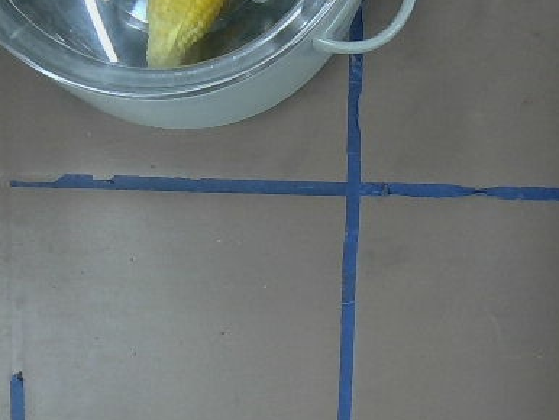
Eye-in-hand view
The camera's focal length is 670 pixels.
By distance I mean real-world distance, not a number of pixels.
how far apart the point at (343,16) and the point at (28,296)
A rough figure will do.
=> Roughly 310 mm.
how far apart the point at (319,167) and the point at (516,91)
A rough figure will do.
=> Roughly 154 mm.
how far apart the point at (355,325) and the point at (110,249)
A rough figure will do.
=> Roughly 191 mm.
Which has the larger distance to the camera, the point at (343,16) or the point at (516,91)?
=> The more distant is the point at (516,91).
How far is the point at (110,249) from me, looking through this camera? A rough figure will do.
=> About 507 mm from the camera.
Camera distance of the point at (28,296)? A rough figure will do.
=> The camera is 510 mm from the point at (28,296).
